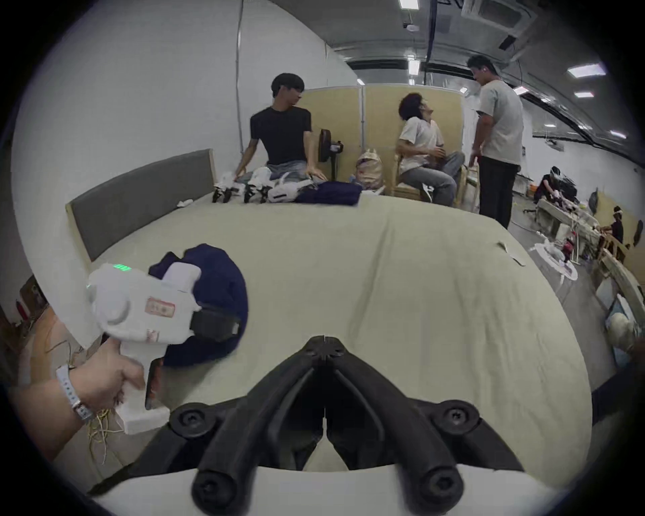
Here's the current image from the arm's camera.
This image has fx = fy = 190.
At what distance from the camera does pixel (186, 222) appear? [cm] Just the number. 79.5
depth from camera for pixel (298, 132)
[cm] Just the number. 116.6
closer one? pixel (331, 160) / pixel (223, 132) pixel (223, 132)
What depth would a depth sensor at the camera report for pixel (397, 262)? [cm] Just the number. 43.3
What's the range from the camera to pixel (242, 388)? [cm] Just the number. 20.3
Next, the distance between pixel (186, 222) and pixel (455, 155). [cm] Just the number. 179.4
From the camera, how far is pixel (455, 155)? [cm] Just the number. 106.7
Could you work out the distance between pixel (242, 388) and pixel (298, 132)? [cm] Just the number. 144.2
